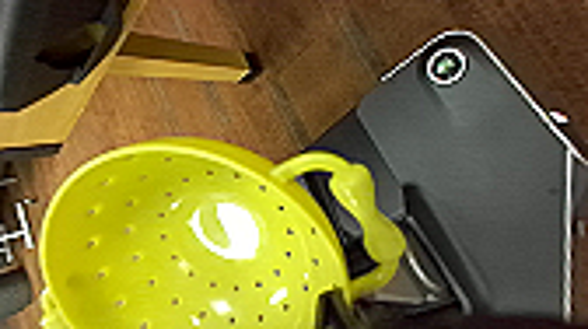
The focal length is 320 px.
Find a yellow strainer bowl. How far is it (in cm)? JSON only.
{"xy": [190, 243], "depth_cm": 16.4}
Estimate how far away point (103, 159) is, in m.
0.13
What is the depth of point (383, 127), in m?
0.57
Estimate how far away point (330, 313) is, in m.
0.11
